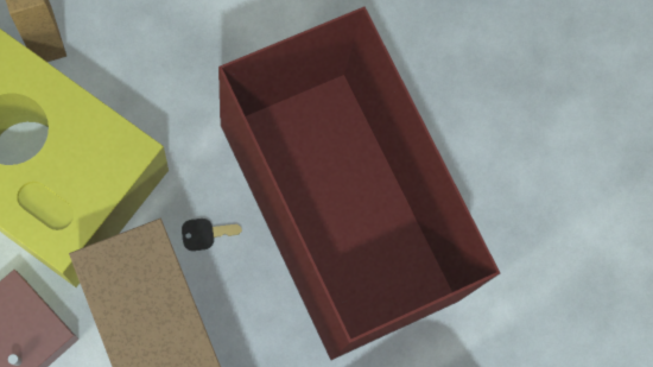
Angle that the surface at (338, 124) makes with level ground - 0 deg
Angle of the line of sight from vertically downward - 17 deg
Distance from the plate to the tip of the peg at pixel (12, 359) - 0.013 metres
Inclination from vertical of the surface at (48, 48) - 0 deg
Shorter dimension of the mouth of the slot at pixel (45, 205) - 0.019 metres
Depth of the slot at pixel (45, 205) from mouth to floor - 0.004 metres
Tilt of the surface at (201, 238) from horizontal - 0 deg
